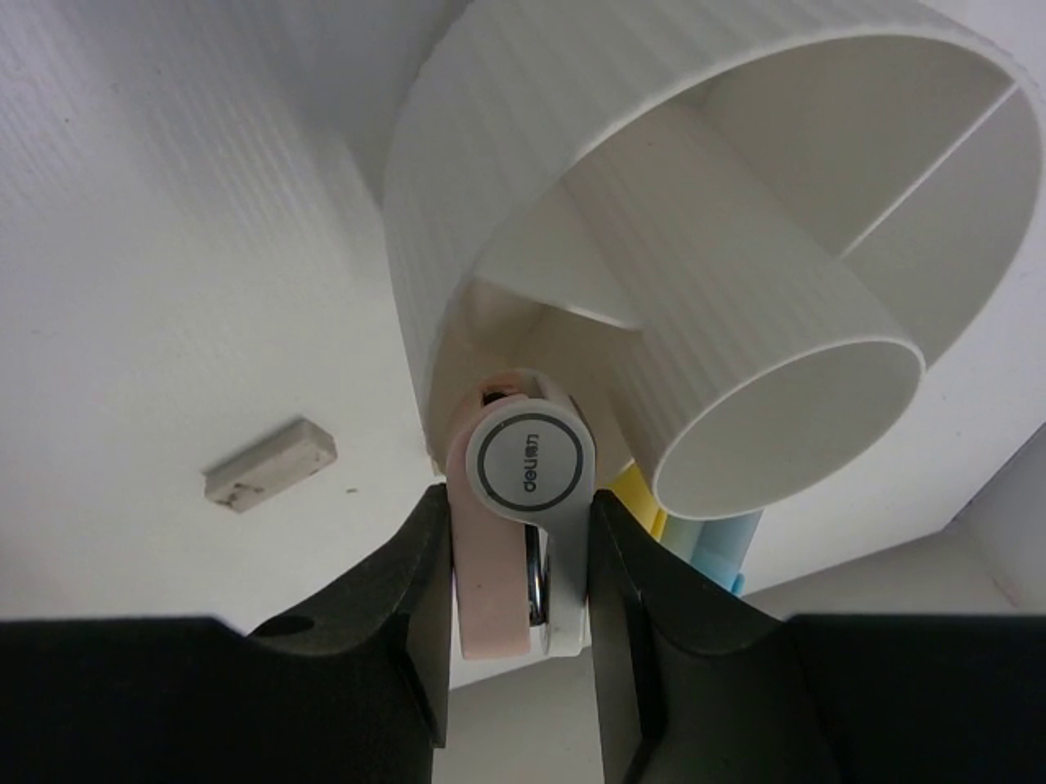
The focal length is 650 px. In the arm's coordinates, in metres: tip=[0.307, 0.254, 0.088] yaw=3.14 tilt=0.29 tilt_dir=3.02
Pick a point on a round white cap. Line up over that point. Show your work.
Round white cap: pixel (527, 463)
Spot straight below the gripper: (522, 493)
Gap right in the picture ~ -0.001 m
Gap up in the picture ~ 0.027 m
Picture right, in the arm's axes = (cos(yaw), sin(yaw)) = (cos(3.14), sin(3.14)) = (-1.000, 0.002)
Picture up, in the arm's axes = (-sin(yaw), cos(yaw)) = (-0.002, -1.000)
Move = gap right * picture right + gap up * picture up = -0.001 * (-1.000, 0.002) + 0.027 * (-0.002, -1.000) = (0.001, -0.027) m
Target = tip + move = (0.307, 0.254) + (0.001, -0.027) = (0.308, 0.227) m
Length of the move = sqrt(0.001**2 + (-0.027)**2) = 0.027 m
Lined up before the move (within 0.02 m)? 0.027 >= 0.02, so no
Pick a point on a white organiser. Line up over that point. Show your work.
White organiser: pixel (540, 180)
Spot straight below the gripper: (522, 493)
Gap right in the picture ~ 0.008 m
Gap up in the picture ~ 0.072 m
Picture right, in the arm's axes = (cos(yaw), sin(yaw)) = (cos(3.14), sin(3.14)) = (-1.000, 0.002)
Picture up, in the arm's axes = (-sin(yaw), cos(yaw)) = (-0.002, -1.000)
Move = gap right * picture right + gap up * picture up = 0.008 * (-1.000, 0.002) + 0.072 * (-0.002, -1.000) = (-0.008, -0.072) m
Target = tip + move = (0.307, 0.254) + (-0.008, -0.072) = (0.299, 0.182) m
Length of the move = sqrt((-0.008)**2 + (-0.072)**2) = 0.072 m
Lined up before the move (within 0.02 m)? 0.072 >= 0.02, so no
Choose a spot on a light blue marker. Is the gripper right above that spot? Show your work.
Light blue marker: pixel (719, 539)
Spot straight below the gripper: (522, 493)
Gap right in the picture ~ 0.056 m
Gap up in the picture ~ -0.039 m
Picture right, in the arm's axes = (cos(yaw), sin(yaw)) = (cos(3.14), sin(3.14)) = (-1.000, 0.002)
Picture up, in the arm's axes = (-sin(yaw), cos(yaw)) = (-0.002, -1.000)
Move = gap right * picture right + gap up * picture up = 0.056 * (-1.000, 0.002) + (-0.039) * (-0.002, -1.000) = (-0.056, 0.039) m
Target = tip + move = (0.307, 0.254) + (-0.056, 0.039) = (0.251, 0.293) m
Length of the move = sqrt((-0.056)**2 + 0.039**2) = 0.068 m
Lined up (within 0.02 m)? 0.068 >= 0.02, so no
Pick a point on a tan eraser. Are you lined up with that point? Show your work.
Tan eraser: pixel (270, 466)
Spot straight below the gripper: (522, 493)
Gap right in the picture ~ -0.081 m
Gap up in the picture ~ -0.094 m (as if seen from straight overhead; perspective puts the point's pixel above the landing spot)
Picture right, in the arm's axes = (cos(yaw), sin(yaw)) = (cos(3.14), sin(3.14)) = (-1.000, 0.002)
Picture up, in the arm's axes = (-sin(yaw), cos(yaw)) = (-0.002, -1.000)
Move = gap right * picture right + gap up * picture up = -0.081 * (-1.000, 0.002) + (-0.094) * (-0.002, -1.000) = (0.081, 0.094) m
Target = tip + move = (0.307, 0.254) + (0.081, 0.094) = (0.388, 0.348) m
Length of the move = sqrt(0.081**2 + 0.094**2) = 0.124 m
Lined up (within 0.02 m)? 0.124 >= 0.02, so no
